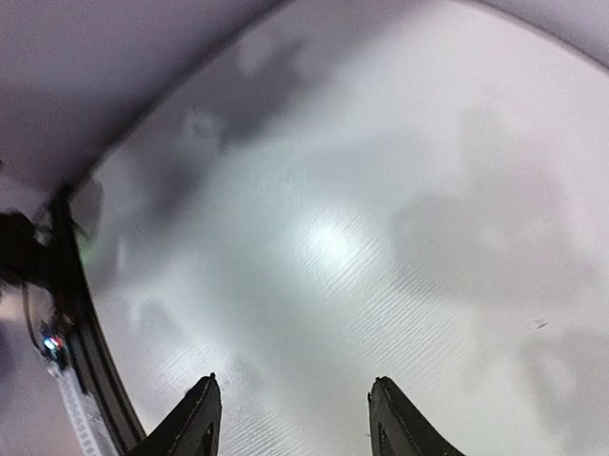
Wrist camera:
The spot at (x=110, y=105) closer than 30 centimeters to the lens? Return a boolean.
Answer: false
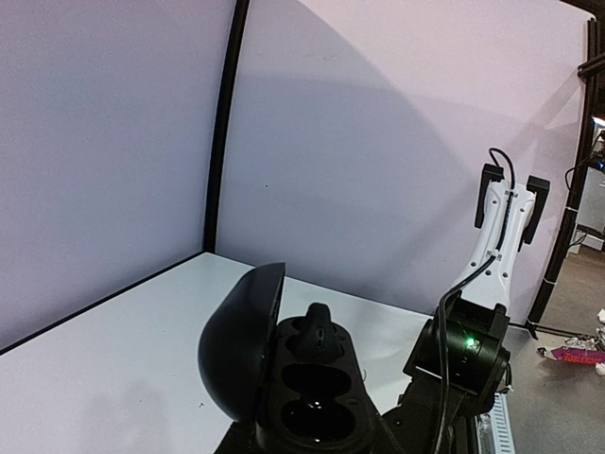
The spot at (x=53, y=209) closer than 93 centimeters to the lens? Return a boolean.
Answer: true
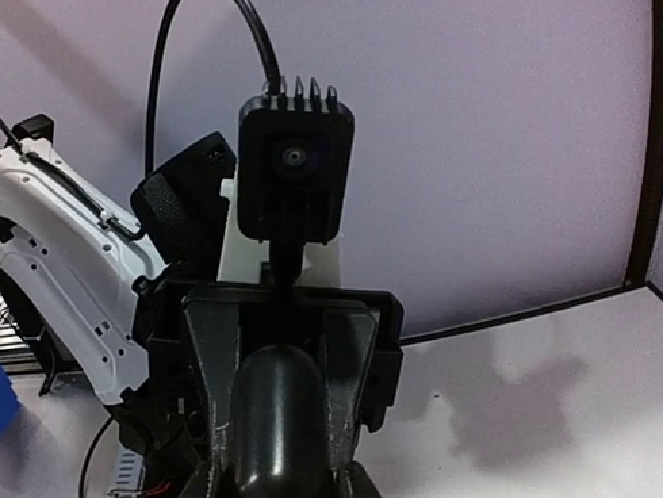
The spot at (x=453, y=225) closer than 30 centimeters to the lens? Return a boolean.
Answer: false
